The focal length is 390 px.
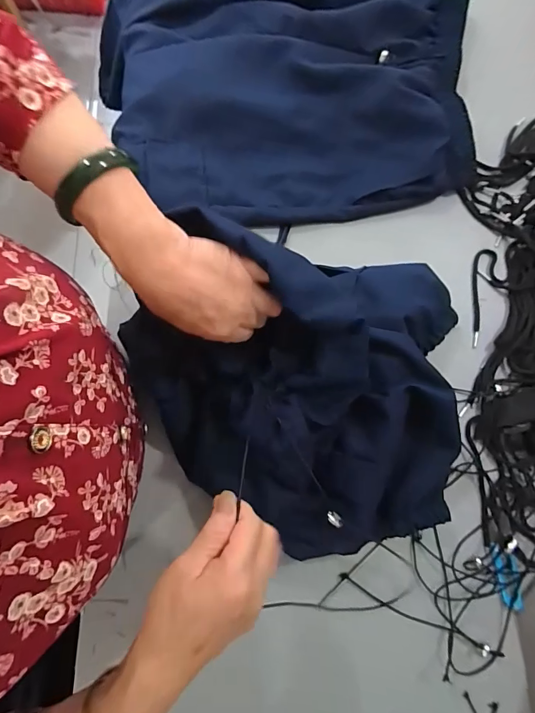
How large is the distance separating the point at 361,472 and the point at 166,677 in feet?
0.735

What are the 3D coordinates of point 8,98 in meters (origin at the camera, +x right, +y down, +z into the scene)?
(-0.159, -0.159, 0.241)

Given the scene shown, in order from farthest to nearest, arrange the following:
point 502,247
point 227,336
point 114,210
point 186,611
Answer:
point 502,247 > point 227,336 > point 114,210 > point 186,611

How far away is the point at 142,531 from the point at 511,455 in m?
0.426

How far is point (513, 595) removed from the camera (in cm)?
42.9

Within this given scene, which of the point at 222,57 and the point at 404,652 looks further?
the point at 222,57

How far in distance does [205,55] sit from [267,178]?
0.184 metres

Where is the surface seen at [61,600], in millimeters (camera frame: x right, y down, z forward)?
(-125, 148, 238)

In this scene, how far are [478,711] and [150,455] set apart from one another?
441mm

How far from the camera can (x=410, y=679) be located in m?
0.416

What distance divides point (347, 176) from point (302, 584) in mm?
491

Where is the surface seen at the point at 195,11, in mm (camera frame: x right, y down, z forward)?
(-97, -463, 528)

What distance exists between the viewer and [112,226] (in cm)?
27.6

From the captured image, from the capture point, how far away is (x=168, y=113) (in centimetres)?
50.2

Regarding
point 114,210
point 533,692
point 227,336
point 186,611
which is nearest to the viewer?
point 186,611

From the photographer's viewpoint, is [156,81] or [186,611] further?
[156,81]

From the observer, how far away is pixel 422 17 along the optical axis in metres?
0.526

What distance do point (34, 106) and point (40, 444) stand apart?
21.0 centimetres

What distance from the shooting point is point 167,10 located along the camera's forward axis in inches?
21.17

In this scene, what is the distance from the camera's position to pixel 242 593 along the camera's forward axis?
24.8 centimetres

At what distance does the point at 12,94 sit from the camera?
241 millimetres

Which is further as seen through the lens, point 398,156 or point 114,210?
point 398,156

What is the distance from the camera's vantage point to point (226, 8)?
52.4 cm
